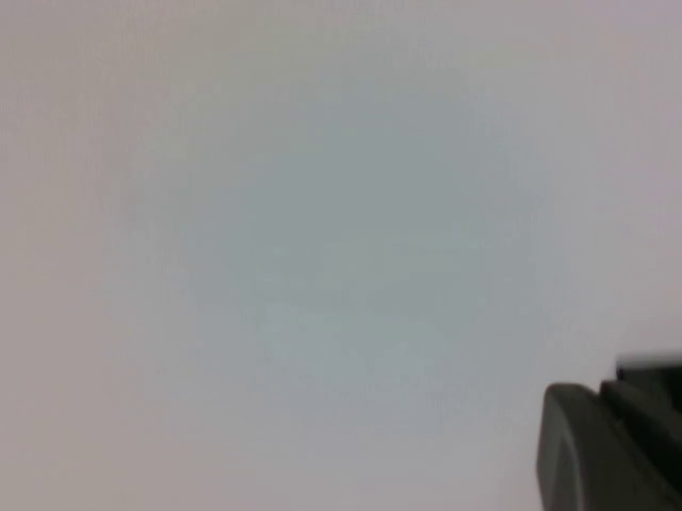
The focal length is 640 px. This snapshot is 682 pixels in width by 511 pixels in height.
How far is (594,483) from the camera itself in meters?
0.077

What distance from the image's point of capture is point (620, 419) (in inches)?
3.78

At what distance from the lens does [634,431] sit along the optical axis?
9.3cm

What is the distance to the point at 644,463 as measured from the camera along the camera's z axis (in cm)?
8.3
